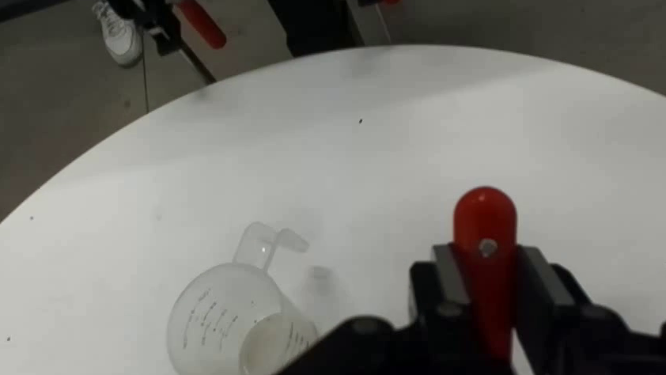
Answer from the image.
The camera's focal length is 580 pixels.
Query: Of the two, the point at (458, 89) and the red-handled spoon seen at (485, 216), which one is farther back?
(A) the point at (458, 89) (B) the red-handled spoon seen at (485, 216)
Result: A
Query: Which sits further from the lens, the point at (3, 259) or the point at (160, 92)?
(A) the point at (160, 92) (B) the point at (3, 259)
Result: A
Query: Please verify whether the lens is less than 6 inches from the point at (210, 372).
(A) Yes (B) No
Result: B
